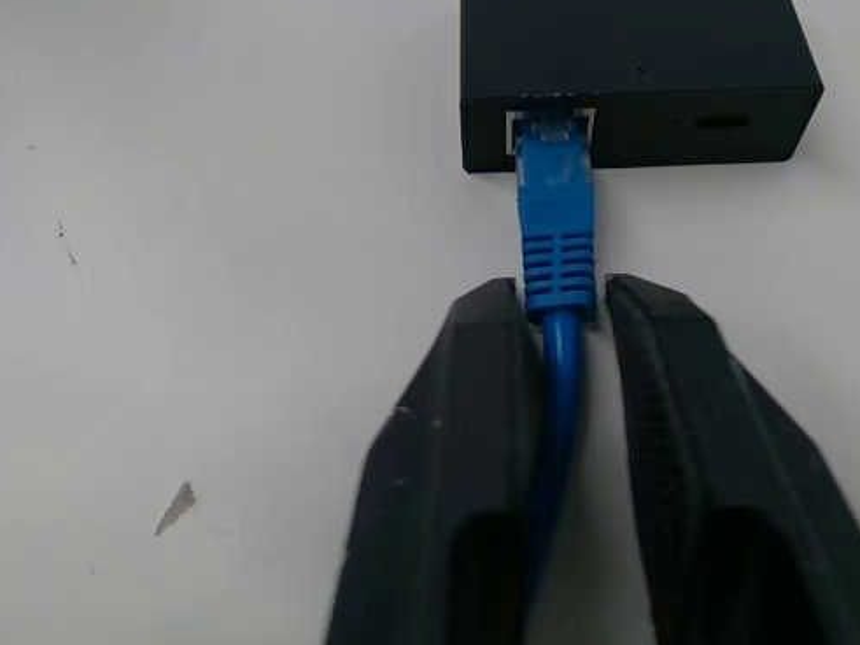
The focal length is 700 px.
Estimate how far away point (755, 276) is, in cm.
11.9
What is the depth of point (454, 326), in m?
0.078
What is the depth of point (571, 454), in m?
0.091
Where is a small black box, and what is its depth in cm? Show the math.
Location: (654, 23)
Edge pixels: (461, 47), (802, 34)
Apparent size = √((802 - 461)² + (47 - 34)²) = 341 px
True size ≈ 5.8 cm
Distance from the camera = focal length × true size / apparent size = 700 × 5.8 / 341 = 11.9 cm
